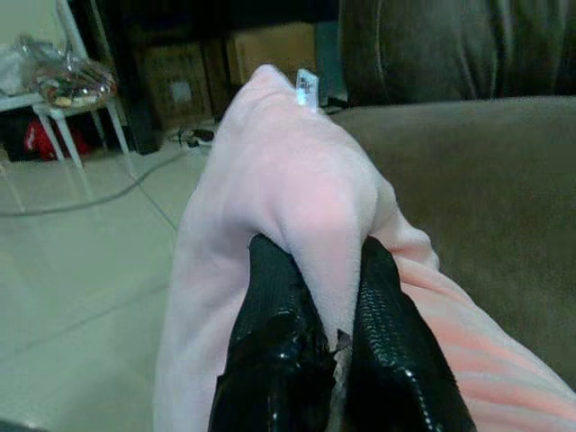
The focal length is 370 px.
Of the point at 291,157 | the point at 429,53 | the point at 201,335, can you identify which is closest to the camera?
the point at 291,157

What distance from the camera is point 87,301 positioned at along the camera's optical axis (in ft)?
2.70

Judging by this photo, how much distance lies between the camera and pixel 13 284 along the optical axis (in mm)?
883

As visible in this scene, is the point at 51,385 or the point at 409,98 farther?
the point at 51,385

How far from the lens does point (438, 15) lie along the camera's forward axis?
496 millimetres

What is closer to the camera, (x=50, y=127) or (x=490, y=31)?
(x=490, y=31)

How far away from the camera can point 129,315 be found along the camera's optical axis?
77.9cm

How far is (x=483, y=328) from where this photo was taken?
0.12 m

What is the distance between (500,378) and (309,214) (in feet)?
0.24

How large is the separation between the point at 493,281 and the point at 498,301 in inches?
0.47

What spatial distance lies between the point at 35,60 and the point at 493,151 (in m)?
1.66

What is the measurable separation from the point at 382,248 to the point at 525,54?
60.7 cm

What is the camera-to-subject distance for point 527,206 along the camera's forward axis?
0.23 metres

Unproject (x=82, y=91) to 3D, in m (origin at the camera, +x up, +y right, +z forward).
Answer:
(0.476, -0.801, 1.409)

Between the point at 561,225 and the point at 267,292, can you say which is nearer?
the point at 267,292

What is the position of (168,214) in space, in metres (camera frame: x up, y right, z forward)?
(-0.003, -0.361, 1.099)

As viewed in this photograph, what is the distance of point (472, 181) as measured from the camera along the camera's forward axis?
0.873 ft

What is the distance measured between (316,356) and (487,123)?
13.82 inches

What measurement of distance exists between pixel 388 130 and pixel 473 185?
13.4 centimetres

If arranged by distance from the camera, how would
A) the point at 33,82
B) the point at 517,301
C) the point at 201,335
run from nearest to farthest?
1. the point at 201,335
2. the point at 517,301
3. the point at 33,82

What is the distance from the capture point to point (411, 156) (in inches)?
12.51

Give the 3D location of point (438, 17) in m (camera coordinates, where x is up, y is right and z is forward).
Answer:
(0.269, 0.206, 0.497)

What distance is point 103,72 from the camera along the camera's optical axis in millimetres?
1439
